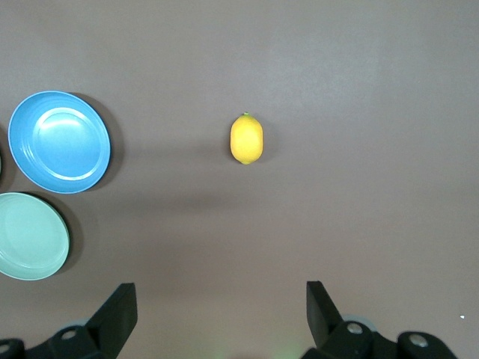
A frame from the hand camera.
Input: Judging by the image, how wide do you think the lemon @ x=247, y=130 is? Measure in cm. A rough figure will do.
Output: 5 cm.
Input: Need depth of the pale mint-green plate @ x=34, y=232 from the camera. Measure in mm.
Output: 611 mm.
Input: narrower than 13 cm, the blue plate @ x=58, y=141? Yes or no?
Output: No.
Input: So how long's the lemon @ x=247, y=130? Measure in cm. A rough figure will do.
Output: 9 cm.
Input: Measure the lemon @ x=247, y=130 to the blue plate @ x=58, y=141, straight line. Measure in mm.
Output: 376 mm.
